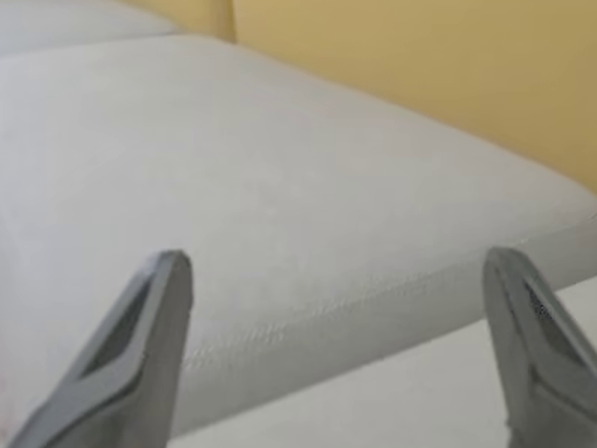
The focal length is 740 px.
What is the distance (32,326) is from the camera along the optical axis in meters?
0.608

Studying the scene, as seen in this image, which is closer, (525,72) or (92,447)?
(92,447)

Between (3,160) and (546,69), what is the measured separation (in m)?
0.645

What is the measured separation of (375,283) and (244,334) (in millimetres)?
118

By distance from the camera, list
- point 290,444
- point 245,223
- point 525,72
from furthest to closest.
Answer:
1. point 525,72
2. point 245,223
3. point 290,444

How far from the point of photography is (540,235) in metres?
0.663

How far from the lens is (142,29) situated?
1596 millimetres

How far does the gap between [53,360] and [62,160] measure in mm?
335

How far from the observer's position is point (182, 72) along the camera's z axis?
3.778ft

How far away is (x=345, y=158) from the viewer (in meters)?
0.775

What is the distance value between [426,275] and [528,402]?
20.93 inches

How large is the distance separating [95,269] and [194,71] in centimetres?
62.6

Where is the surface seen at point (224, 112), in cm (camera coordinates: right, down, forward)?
(-9.2, -14.4, 94.6)

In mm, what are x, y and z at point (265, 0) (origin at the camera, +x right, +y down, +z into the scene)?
(-62, -437, 1436)

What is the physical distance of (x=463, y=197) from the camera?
696mm

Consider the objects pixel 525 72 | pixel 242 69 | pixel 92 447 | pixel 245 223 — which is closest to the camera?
pixel 92 447

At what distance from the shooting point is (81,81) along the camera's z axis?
1116 mm

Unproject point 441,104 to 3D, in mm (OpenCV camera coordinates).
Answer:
(198, -165, 1002)

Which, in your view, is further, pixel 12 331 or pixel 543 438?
pixel 12 331

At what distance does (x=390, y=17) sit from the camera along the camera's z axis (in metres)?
1.076

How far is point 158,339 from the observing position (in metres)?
0.087

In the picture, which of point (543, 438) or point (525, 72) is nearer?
point (543, 438)

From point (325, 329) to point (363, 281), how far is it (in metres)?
0.054
